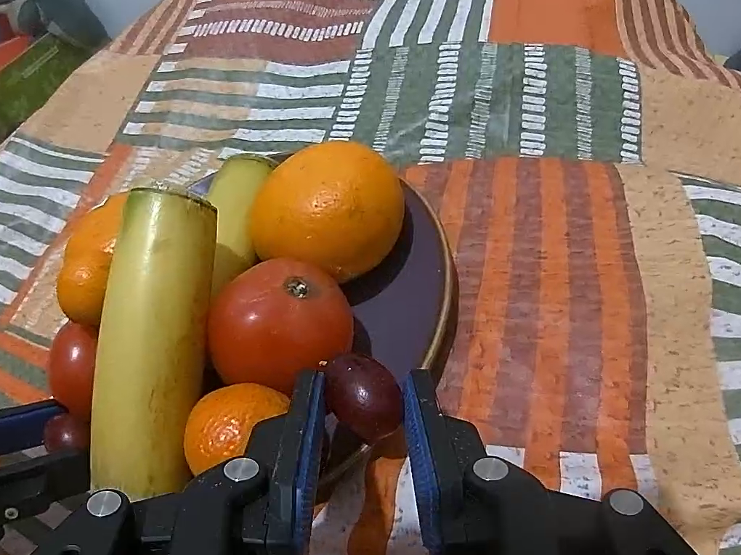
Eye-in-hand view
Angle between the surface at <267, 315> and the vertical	68 deg
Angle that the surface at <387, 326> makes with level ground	24 deg
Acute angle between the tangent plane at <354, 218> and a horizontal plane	52 deg
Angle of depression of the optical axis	48 deg
